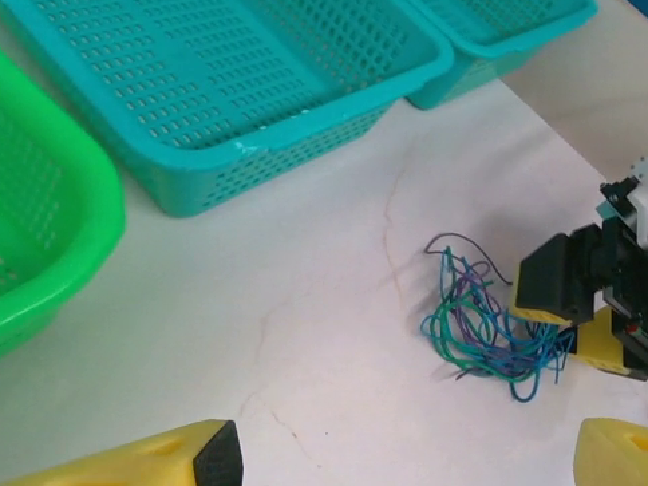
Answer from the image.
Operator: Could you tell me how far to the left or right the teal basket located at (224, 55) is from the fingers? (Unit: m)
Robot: left: 0.157 m
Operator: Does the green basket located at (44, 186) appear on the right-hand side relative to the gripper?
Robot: nope
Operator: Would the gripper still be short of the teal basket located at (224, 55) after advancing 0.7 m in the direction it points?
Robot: nope
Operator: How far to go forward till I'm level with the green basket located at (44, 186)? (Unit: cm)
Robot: approx. 18.8 cm
